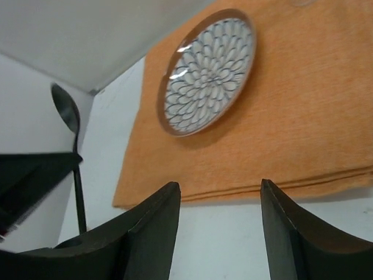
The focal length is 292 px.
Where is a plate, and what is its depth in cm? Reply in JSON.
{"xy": [208, 70], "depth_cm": 46.1}
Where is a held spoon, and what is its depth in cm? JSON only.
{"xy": [68, 111], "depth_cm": 28.1}
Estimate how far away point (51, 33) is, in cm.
68.0
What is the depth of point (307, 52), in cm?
33.9
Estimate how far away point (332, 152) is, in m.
0.27
